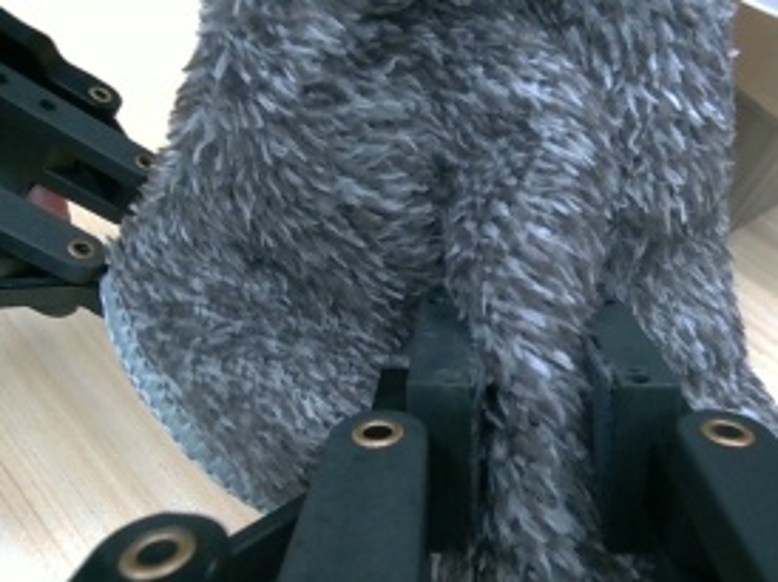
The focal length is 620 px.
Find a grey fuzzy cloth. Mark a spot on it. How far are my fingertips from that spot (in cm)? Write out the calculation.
Where the fingertips would meet: pixel (510, 330), depth ~ 11.2 cm
Grey fuzzy cloth: pixel (452, 126), depth ~ 9.4 cm
Forward = object depth - fingertip depth = 9.4 - 11.2 = -1.8 cm
Right of the fingertips ~ -1.0 cm
Down from the fingertips ~ -3.2 cm
Total distance = sqrt(forward**2 + right**2 + down**2) = sqrt((-1.8)**2 + (-1.0)**2 + (-3.2)**2) = 3.8 cm
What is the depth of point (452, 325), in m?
0.091
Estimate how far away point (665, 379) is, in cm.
7.6
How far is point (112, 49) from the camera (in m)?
0.320
